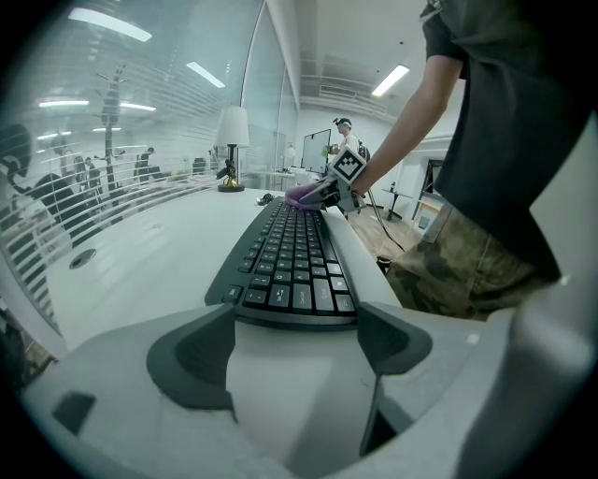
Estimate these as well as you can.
Is the cloth at (292, 195) in front of the spot at (291, 341), as seen from the camera? no
Estimate the camera's range to the spot at (309, 113). 3.107 meters
Depth of the spot at (353, 298) from the viewer? 0.122 meters
